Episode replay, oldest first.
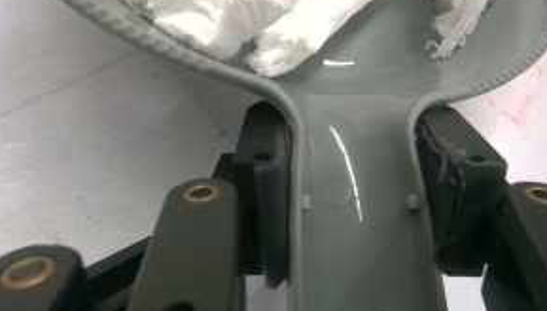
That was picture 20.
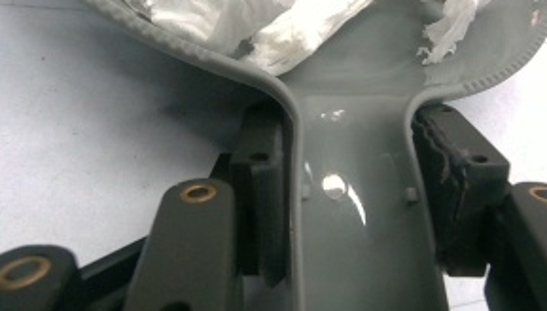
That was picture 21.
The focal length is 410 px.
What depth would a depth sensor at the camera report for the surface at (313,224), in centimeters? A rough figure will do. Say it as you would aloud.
eight centimetres
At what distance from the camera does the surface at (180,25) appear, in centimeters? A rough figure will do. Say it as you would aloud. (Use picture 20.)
ten centimetres
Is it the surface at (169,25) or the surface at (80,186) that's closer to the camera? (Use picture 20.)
the surface at (169,25)
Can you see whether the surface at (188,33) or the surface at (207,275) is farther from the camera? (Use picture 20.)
the surface at (188,33)
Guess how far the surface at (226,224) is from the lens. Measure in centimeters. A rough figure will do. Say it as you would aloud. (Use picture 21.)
seven centimetres
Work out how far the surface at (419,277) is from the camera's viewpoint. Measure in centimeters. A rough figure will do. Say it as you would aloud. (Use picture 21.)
seven centimetres
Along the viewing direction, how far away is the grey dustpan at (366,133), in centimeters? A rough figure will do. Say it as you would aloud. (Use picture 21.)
nine centimetres
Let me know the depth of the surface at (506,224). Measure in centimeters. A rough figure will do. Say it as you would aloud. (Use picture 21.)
seven centimetres
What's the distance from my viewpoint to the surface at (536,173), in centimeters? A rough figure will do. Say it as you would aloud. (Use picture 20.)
seventeen centimetres
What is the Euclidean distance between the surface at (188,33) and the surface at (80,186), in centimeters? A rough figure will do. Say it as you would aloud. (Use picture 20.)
six centimetres
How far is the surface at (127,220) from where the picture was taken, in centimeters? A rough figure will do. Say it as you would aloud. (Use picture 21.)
ten centimetres
